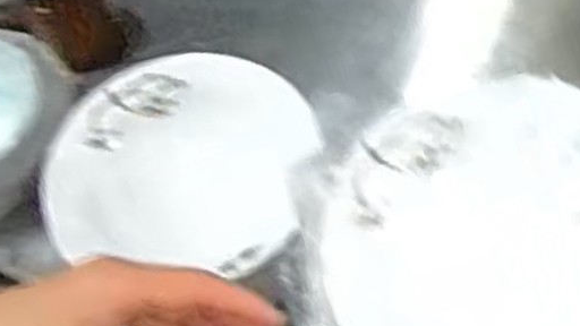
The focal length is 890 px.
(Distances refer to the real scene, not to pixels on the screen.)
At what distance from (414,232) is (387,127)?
6.1 cm

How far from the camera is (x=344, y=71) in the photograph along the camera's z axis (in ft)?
2.816

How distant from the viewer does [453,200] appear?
0.486m

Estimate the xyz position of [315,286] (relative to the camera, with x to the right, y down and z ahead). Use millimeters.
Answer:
(14, 67, 482)

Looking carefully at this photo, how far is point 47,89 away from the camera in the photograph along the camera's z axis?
80.2 cm

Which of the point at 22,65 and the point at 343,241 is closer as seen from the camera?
the point at 343,241

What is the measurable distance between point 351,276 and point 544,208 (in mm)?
112

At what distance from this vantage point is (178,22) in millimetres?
884

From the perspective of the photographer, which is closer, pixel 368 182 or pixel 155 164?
pixel 368 182

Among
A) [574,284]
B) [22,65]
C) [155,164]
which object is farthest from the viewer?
[22,65]

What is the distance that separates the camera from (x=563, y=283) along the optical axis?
459mm

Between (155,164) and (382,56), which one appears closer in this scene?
(155,164)

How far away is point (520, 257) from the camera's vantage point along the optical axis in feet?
1.544

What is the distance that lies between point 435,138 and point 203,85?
25.3 centimetres

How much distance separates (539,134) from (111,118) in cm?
33.5

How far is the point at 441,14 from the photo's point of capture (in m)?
0.850

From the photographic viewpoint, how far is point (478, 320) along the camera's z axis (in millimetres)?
457

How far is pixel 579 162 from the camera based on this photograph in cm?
47.9

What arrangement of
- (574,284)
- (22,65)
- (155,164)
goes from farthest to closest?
(22,65) > (155,164) > (574,284)

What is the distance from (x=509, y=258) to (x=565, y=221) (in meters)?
0.038

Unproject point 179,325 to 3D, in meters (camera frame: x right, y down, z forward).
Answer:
(-0.050, 0.075, 0.417)

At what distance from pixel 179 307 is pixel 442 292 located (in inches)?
5.44

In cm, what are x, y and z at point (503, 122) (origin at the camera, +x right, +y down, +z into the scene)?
(12.0, -2.3, 49.6)
